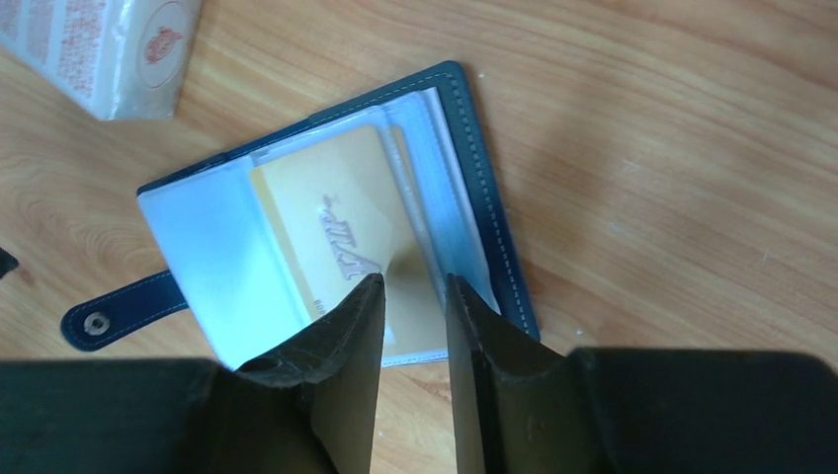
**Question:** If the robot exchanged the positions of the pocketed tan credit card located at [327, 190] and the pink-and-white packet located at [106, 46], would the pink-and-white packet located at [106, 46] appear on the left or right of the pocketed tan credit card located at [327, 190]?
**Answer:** right

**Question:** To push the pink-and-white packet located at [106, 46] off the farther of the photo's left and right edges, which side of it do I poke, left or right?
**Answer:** left

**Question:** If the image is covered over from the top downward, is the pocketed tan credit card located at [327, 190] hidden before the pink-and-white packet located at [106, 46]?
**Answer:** no

